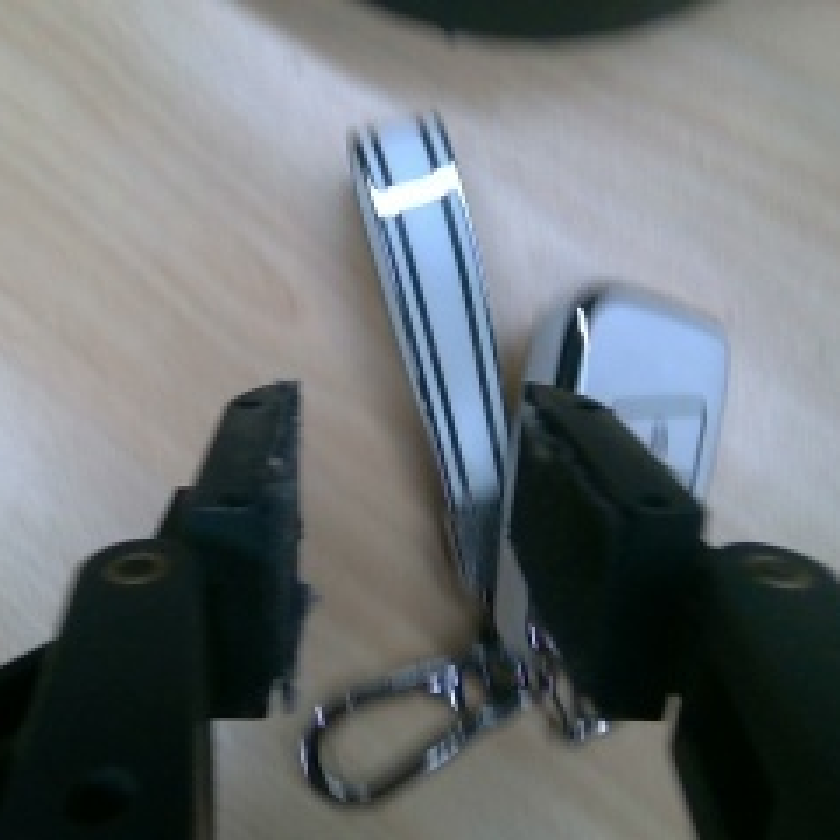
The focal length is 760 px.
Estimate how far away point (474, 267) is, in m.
0.14
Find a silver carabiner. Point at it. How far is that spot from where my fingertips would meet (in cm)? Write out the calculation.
Where the fingertips would meet: at (404, 478), depth ≈ 11.2 cm
Silver carabiner: at (435, 677), depth ≈ 14.7 cm
Forward = object depth - fingertip depth = 14.7 - 11.2 = 3.5 cm
Right of the fingertips ≈ 0.9 cm
Down from the fingertips ≈ 4.1 cm
Total distance = sqrt(forward^2 + right^2 + down^2) = sqrt(3.5^2 + 0.9^2 + 4.1^2) = 5.5 cm
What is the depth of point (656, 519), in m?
0.07
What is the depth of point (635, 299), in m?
0.13
